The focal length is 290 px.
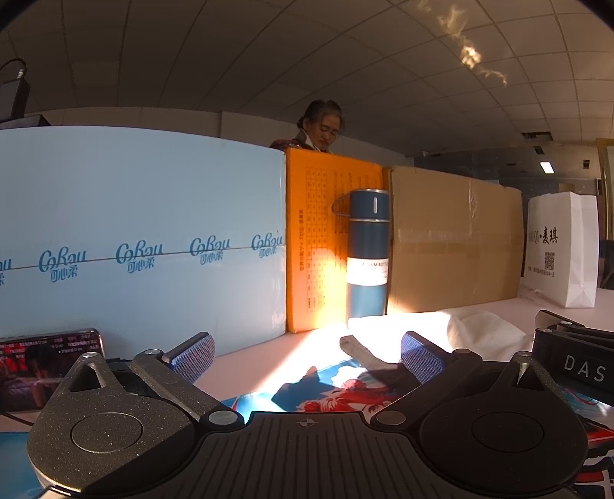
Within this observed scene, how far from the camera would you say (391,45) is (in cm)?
200.8

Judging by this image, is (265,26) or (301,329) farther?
(265,26)

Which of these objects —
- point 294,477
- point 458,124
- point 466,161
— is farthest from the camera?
point 466,161

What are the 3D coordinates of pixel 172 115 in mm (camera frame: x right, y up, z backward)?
(-1838, 2032, -3219)

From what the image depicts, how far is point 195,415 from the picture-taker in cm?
6.2

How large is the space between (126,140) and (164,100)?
3679 millimetres

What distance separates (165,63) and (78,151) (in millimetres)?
2932

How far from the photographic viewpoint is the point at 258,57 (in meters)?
2.262

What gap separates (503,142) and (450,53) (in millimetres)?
3091

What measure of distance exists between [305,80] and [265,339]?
3.284 metres

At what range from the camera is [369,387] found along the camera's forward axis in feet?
0.880

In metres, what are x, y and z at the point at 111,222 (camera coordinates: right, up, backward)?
(-0.193, 0.042, -0.234)

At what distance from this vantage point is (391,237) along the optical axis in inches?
19.15

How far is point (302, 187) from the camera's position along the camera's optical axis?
41.5 centimetres

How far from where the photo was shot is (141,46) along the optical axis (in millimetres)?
1687

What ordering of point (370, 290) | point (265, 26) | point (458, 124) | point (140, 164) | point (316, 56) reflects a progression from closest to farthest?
point (140, 164), point (370, 290), point (265, 26), point (316, 56), point (458, 124)

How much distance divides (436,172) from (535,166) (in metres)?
6.713

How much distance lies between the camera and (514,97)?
243.1 cm

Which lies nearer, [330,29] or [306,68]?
[330,29]

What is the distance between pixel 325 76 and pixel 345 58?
456mm

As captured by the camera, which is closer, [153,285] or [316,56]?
[153,285]

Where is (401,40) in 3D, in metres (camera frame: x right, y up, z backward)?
(0.842, 2.014, -1.892)

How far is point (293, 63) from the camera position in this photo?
243.8cm
